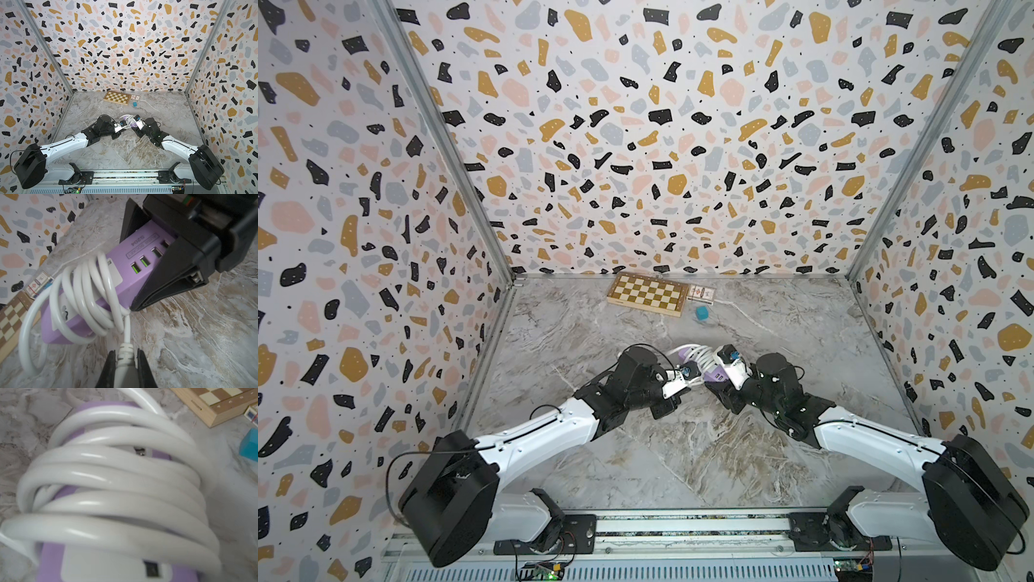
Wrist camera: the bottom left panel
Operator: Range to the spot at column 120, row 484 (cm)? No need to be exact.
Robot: Approximately 6 cm.
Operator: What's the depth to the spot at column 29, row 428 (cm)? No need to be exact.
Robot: Estimated at 31 cm.
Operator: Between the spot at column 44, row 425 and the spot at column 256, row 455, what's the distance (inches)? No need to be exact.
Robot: It's about 13 in.
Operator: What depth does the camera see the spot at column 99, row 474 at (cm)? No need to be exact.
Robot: Close to 6 cm.
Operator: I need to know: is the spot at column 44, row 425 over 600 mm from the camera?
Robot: No.
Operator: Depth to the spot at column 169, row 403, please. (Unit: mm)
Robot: It's about 366 mm away.
